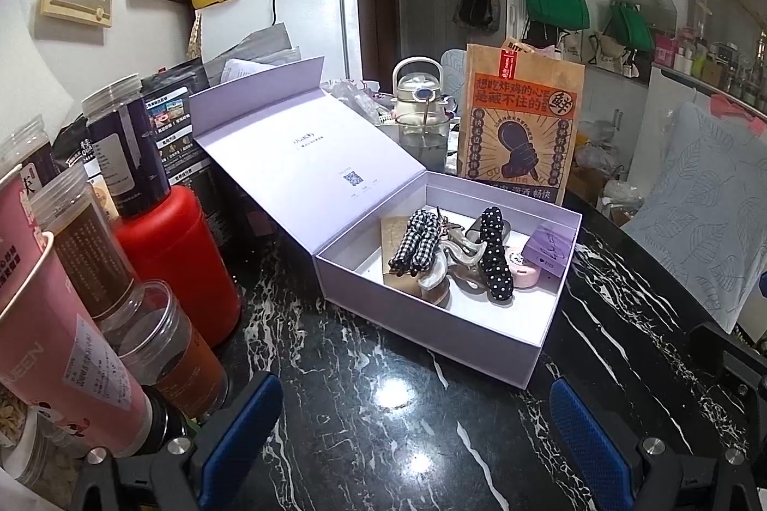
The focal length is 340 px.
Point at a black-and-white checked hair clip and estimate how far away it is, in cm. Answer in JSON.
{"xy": [418, 242], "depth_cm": 32.4}
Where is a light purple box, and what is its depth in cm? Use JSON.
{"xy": [486, 346], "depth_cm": 25.5}
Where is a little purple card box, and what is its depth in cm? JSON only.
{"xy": [548, 247], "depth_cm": 34.2}
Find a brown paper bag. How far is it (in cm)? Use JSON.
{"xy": [520, 128], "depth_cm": 38.3}
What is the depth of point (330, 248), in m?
0.325
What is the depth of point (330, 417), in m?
0.250
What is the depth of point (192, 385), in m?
0.214
